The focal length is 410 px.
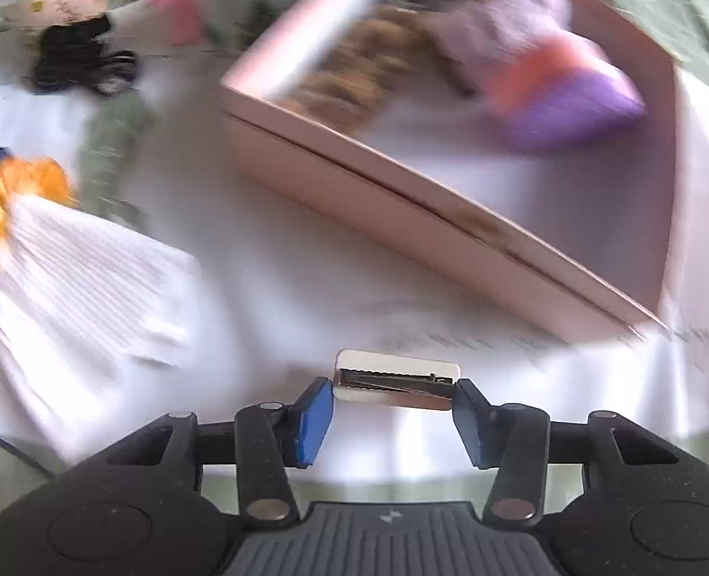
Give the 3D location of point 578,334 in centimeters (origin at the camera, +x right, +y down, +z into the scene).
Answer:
(11.3, 2.3, 18.8)

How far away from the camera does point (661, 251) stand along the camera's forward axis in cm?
15.2

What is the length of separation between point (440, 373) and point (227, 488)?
117 mm

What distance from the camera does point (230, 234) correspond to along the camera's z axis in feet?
0.651

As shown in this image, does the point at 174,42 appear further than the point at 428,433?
Yes

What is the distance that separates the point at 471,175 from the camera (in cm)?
21.8

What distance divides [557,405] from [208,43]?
0.304 meters

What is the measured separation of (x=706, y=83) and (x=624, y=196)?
0.807 ft

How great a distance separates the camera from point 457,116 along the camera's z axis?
0.225 metres

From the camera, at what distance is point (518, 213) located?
0.709ft

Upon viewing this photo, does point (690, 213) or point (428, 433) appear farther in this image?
point (690, 213)

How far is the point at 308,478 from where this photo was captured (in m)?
0.178

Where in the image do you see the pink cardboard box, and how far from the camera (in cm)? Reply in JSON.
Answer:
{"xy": [441, 203], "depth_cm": 15.2}

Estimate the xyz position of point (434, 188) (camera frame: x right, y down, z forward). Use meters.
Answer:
(0.029, -0.036, 0.146)

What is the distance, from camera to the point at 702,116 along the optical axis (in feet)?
0.732

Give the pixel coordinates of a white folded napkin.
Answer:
(84, 276)

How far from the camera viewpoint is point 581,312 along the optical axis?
6.64 inches

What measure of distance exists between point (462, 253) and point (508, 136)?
92 millimetres
